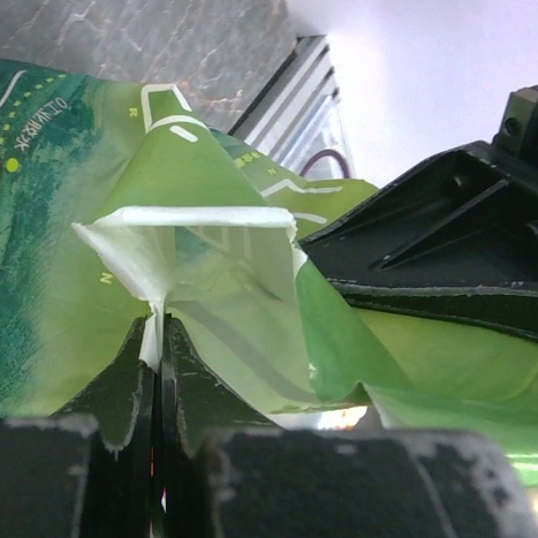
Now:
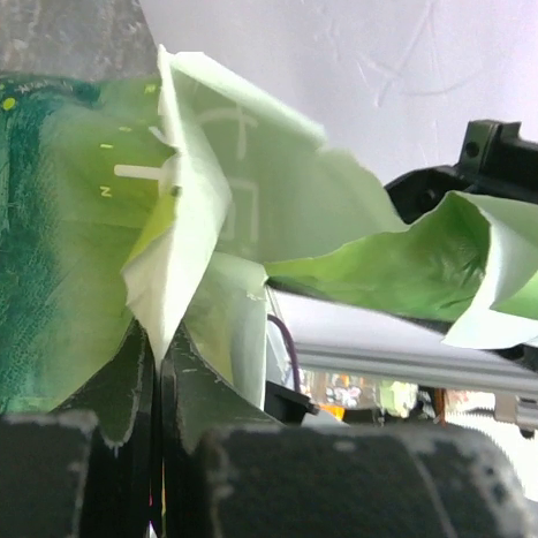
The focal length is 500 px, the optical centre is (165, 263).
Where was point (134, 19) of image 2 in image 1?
out of view
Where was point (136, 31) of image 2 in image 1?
out of view
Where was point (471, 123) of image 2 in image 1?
moved
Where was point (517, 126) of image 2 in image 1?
moved
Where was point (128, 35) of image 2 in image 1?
out of view
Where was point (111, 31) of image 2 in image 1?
out of view
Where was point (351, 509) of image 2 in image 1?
on the gripper
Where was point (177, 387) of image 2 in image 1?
on the gripper
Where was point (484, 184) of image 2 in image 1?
moved
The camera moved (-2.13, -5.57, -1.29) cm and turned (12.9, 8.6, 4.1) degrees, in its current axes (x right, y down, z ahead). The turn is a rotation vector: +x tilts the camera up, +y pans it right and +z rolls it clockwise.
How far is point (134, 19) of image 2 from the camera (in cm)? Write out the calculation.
Match in image 1: out of view, so can't triangulate
Estimated depth ~ 46.6 cm
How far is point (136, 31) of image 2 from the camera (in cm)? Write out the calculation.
Match in image 1: out of view, so can't triangulate
Estimated depth ~ 46.8 cm
